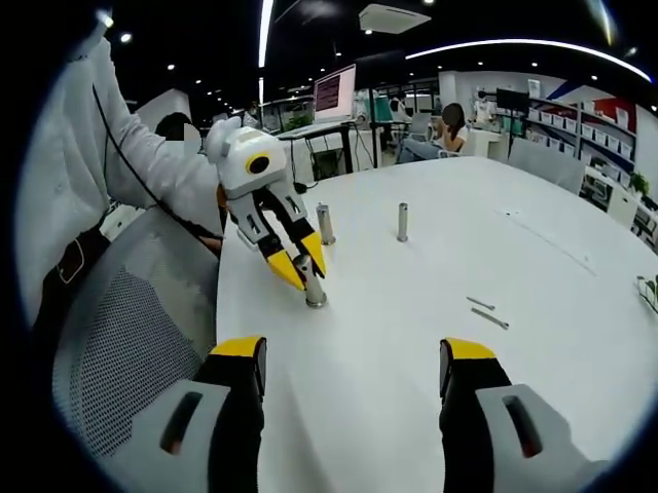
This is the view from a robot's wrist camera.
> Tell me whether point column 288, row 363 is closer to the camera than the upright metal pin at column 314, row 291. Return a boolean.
true
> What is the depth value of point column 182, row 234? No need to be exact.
30 cm
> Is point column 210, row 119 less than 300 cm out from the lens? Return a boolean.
false
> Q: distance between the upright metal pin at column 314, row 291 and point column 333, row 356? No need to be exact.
8 cm
